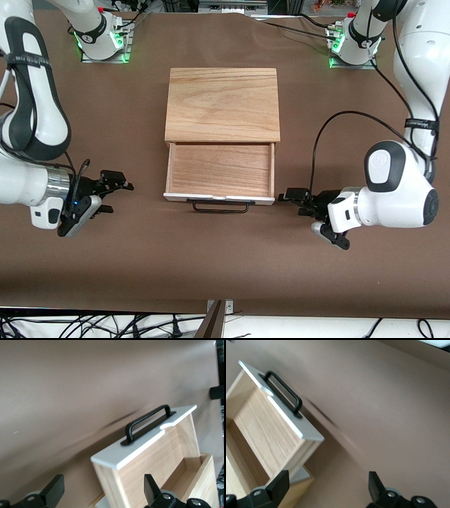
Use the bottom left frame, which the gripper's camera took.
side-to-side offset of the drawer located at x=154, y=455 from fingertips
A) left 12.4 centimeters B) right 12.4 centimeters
B
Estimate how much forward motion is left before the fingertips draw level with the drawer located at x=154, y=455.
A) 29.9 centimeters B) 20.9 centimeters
B
